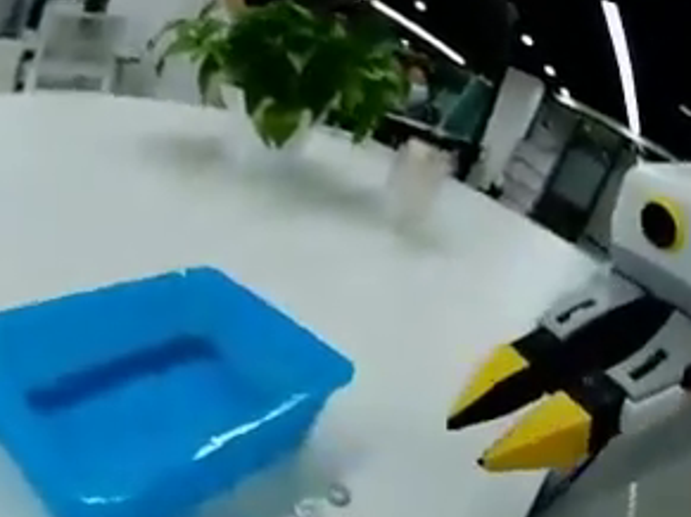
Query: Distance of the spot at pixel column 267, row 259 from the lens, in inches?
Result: Approx. 19.4 in.
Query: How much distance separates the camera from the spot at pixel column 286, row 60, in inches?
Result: Approx. 26.0 in.
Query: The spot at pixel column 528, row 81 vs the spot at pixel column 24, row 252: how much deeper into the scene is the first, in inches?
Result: Approx. 195.3 in.
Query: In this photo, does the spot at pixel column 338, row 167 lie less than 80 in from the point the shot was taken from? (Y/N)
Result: Y.
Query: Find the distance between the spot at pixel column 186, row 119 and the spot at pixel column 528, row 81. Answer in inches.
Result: Approx. 206.5 in.
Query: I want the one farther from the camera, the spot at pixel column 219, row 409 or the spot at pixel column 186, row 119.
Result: The spot at pixel column 186, row 119.
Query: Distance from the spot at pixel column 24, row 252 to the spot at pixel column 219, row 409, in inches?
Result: Approx. 8.6 in.
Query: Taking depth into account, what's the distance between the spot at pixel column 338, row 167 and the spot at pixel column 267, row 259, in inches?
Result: Approx. 25.0 in.
